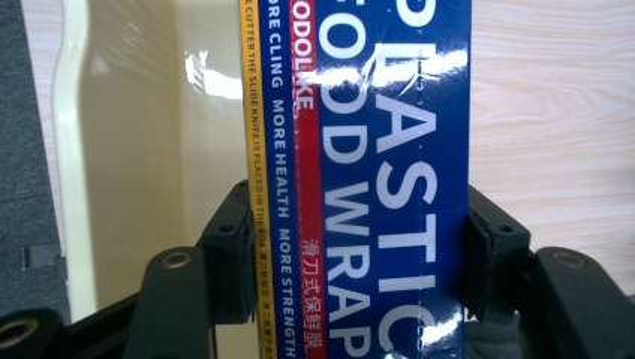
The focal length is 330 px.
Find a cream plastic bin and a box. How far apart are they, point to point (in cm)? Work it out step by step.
Cream plastic bin: at (149, 103), depth ≈ 21.2 cm
Box: at (355, 65), depth ≈ 7.3 cm
Offset across the image ≈ 12.1 cm
Depth offset = 21.2 − 7.3 = 13.9 cm
Distance = √(offset across the image² + depth offset²) = √(12.1² + 13.9²) = 18.4 cm
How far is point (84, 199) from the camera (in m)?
0.14
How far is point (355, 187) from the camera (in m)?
0.08
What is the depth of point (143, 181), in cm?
20.0
